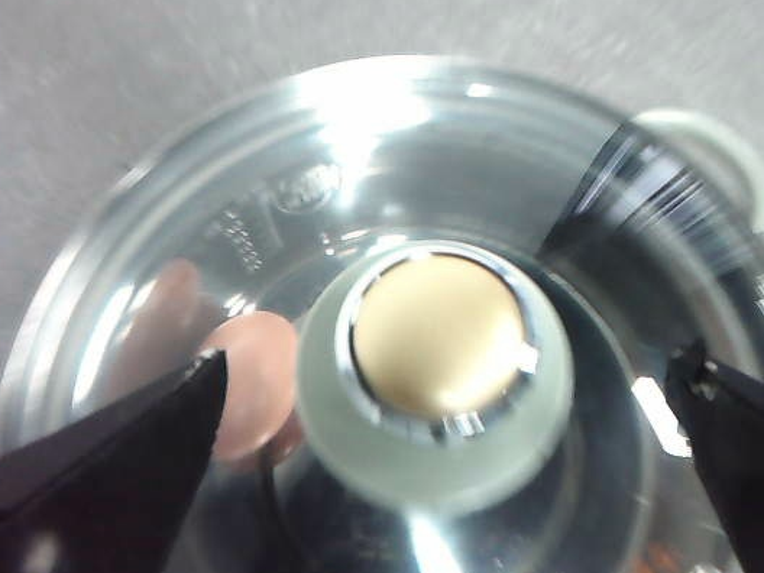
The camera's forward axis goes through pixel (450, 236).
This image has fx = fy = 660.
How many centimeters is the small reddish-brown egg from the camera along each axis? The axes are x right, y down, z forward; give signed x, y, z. (-7.6, 5.8, 26.3)
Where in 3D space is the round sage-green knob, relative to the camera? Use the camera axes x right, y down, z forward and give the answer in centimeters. (-0.4, 3.3, 15.3)
